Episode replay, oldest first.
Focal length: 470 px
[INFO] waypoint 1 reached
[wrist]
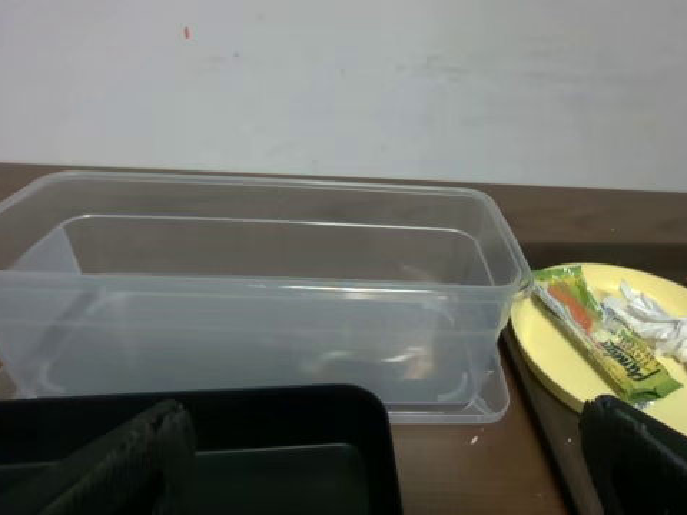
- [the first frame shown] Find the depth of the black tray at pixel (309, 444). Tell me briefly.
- Somewhere near 27.2cm.
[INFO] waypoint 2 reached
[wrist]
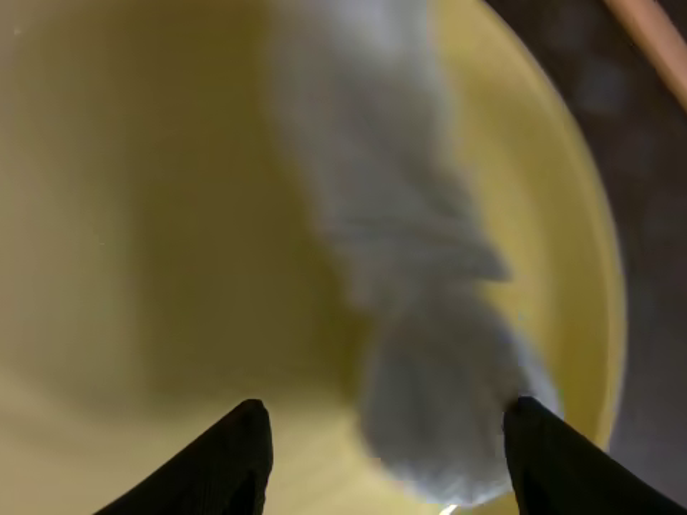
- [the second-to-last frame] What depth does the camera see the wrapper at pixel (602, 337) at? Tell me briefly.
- Estimated at 33.9cm.
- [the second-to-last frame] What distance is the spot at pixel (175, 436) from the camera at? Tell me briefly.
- 9.1cm or so.
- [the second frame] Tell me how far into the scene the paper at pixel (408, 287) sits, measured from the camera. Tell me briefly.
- Roughly 11.1cm.
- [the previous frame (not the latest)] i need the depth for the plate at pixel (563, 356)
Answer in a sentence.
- That's 32.5cm.
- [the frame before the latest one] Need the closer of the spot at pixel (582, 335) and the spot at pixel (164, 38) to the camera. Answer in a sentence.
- The spot at pixel (582, 335) is closer.
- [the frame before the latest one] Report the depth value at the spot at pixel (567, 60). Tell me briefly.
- Approximately 51.6cm.
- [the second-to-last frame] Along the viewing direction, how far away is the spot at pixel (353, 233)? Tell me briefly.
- Somewhere near 36.2cm.
